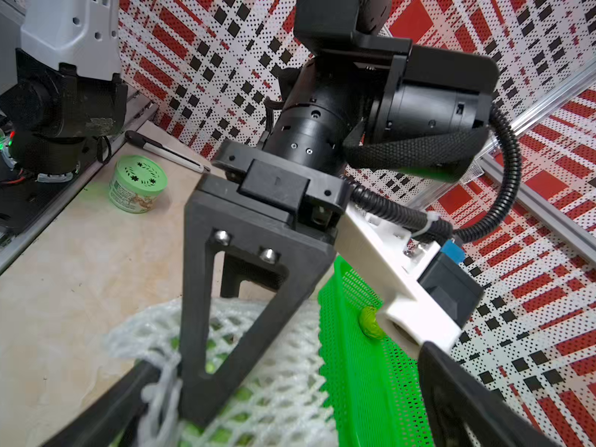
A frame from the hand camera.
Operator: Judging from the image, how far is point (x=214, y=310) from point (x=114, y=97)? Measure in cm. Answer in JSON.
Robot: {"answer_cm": 28.3}
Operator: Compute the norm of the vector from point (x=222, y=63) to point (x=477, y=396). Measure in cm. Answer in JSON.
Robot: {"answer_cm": 63.2}
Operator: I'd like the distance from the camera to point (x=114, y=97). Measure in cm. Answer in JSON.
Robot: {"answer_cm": 26.9}
